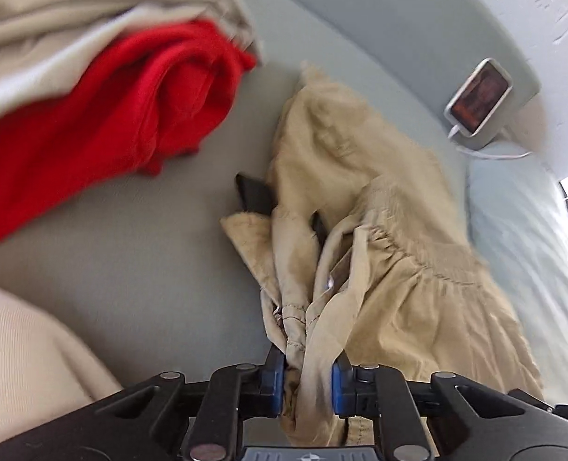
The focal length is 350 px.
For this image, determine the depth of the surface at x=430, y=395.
3.3 inches
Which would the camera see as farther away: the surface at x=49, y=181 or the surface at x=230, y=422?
the surface at x=49, y=181
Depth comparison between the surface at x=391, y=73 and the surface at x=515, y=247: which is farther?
the surface at x=391, y=73
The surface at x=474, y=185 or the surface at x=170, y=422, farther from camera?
the surface at x=474, y=185
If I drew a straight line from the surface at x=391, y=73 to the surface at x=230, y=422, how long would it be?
25.8 inches
